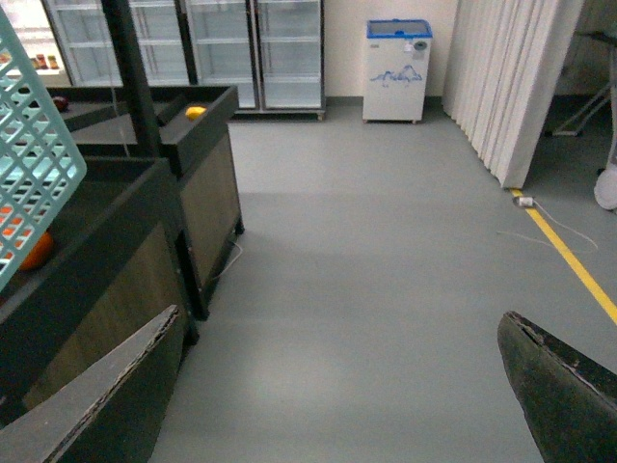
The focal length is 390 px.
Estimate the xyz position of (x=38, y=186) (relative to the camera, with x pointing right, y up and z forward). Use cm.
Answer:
(-27.6, 5.1, 38.7)

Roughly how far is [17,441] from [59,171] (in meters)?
0.436

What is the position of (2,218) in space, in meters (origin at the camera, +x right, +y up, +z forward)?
(-0.314, 0.018, 0.390)

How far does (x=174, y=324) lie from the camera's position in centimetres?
9.2

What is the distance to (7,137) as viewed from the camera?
1.201 ft

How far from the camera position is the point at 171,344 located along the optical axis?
0.089m

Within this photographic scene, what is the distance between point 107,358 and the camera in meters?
0.077

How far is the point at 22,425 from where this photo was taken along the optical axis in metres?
0.062

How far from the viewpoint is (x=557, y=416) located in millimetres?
78

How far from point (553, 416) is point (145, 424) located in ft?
0.281

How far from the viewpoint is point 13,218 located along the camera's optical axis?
1.237 ft

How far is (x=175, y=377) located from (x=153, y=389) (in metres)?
0.012

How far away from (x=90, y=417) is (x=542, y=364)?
0.089m

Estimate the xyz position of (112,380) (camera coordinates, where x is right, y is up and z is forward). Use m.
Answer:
(-0.036, -0.027, 0.071)

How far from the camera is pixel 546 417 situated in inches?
3.21

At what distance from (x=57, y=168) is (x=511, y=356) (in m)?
0.461

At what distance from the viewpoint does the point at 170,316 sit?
0.091 m
